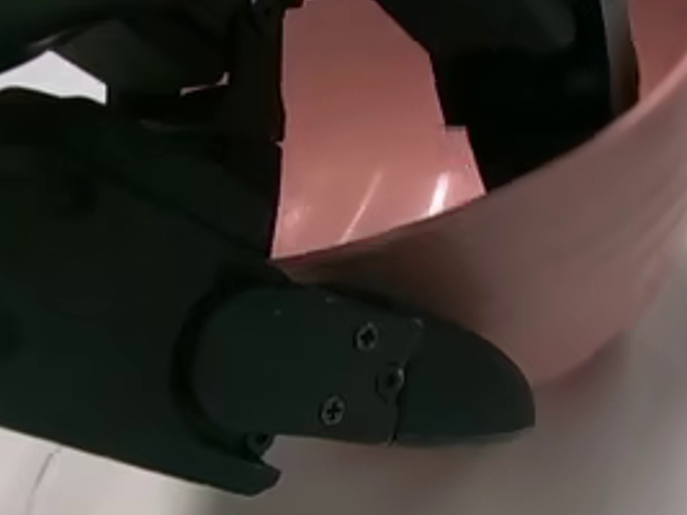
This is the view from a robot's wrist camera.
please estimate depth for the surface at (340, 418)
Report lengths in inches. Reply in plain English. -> The depth is 4.6 inches.
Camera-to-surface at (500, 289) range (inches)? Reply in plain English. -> Depth: 5.4 inches.
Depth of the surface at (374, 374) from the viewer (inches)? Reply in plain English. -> Roughly 4.7 inches.
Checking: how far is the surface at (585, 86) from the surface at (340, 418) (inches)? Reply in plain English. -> Close to 2.1 inches.
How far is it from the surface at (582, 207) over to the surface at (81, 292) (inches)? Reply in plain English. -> Around 2.7 inches.
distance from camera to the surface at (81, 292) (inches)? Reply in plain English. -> Depth: 3.7 inches.
